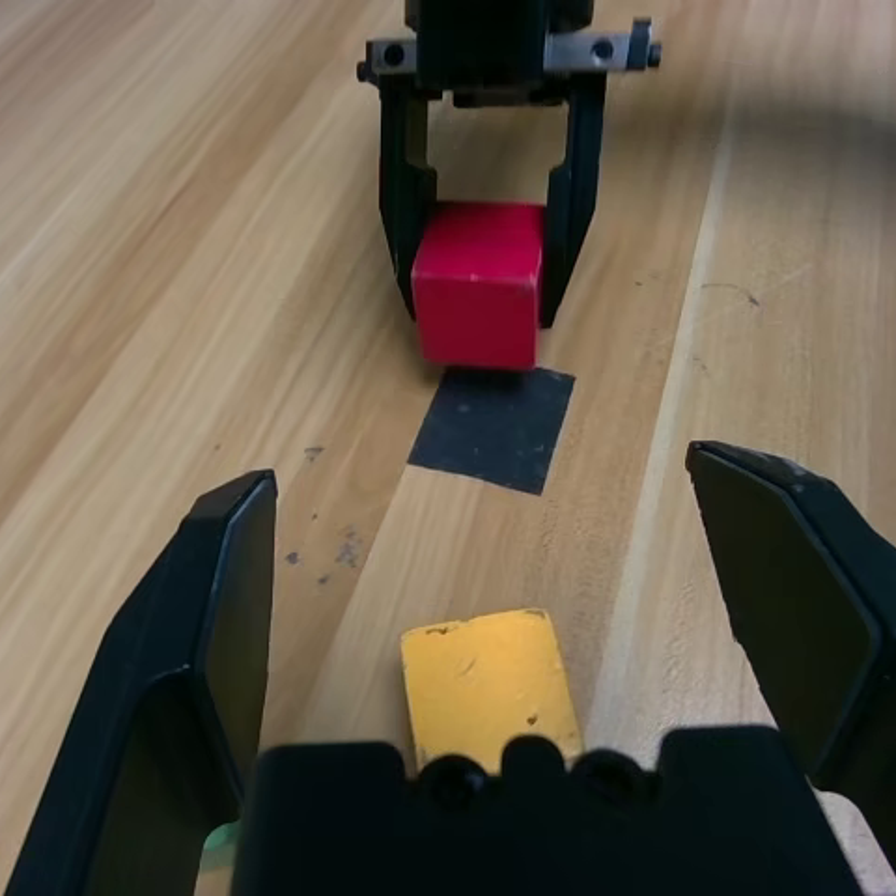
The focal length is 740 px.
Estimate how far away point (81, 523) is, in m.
0.271
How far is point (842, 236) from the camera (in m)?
0.298
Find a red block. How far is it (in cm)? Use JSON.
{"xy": [476, 292], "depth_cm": 23.8}
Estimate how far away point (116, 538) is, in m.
0.265
